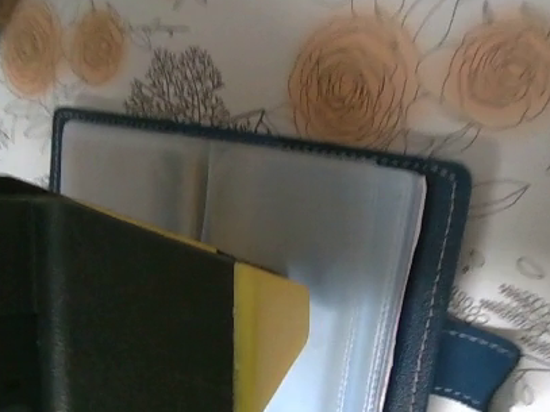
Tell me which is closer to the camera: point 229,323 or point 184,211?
point 229,323

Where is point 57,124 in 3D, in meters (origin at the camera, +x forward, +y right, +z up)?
(0.220, -0.087, 0.032)

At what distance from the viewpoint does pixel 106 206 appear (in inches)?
8.06

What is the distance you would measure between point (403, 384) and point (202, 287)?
7.6 cm

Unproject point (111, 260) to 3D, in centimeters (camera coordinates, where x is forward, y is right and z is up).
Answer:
(9.0, -2.7, -0.9)

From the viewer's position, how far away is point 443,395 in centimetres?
13.9

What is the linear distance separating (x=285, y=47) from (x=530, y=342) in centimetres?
10.7

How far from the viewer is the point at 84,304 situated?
89mm

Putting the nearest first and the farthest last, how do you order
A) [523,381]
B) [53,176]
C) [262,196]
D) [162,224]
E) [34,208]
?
[34,208] → [523,381] → [262,196] → [162,224] → [53,176]

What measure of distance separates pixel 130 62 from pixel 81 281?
0.127 meters

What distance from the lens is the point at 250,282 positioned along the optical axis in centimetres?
10.1

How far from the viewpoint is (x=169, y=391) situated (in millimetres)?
95

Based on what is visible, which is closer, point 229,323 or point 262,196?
point 229,323

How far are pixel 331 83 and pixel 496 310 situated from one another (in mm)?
77

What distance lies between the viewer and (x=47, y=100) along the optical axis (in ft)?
0.732

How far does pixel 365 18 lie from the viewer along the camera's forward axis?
0.147m

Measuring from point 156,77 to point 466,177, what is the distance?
0.113 metres

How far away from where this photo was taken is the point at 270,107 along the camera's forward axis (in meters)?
0.165

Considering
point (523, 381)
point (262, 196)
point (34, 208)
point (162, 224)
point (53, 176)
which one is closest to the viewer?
point (34, 208)

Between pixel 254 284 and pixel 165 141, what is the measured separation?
99 millimetres

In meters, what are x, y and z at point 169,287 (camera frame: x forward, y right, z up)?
(0.094, -0.019, -0.014)

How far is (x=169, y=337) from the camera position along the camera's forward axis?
95 mm

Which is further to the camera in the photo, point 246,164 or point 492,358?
point 246,164
